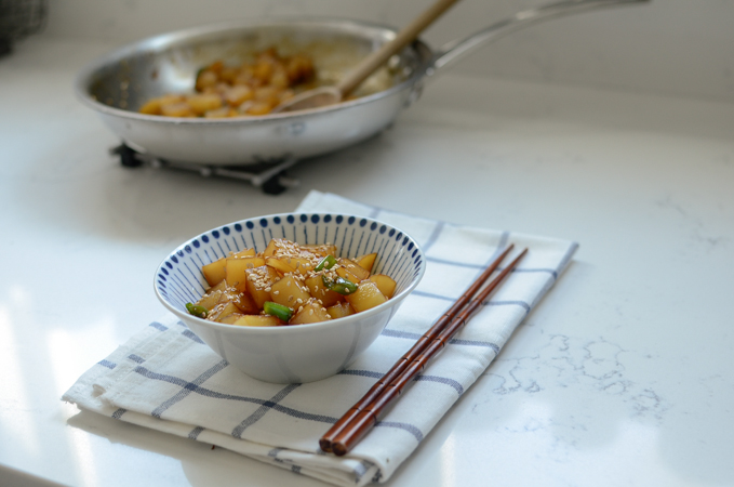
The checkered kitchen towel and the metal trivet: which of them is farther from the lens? Of the two, the checkered kitchen towel and the metal trivet, the farther is the metal trivet.
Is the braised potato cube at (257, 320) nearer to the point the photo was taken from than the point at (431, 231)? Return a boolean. True
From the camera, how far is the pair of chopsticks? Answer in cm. The pair of chopsticks appears at a camera distance of 53.5 centimetres.
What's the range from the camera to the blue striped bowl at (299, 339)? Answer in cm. The camera depth at the blue striped bowl at (299, 339) is 50.1 centimetres.
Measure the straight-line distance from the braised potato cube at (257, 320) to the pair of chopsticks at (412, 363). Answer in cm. The vector from the braised potato cube at (257, 320) to the pair of chopsticks at (412, 363) has a length of 8.2 centimetres.
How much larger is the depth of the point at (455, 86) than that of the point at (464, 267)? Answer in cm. The point at (455, 86) is more remote from the camera than the point at (464, 267) by 34.1 centimetres.
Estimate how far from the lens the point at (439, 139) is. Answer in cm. Measured from the camera, the point at (439, 139) is 86.1 centimetres away.
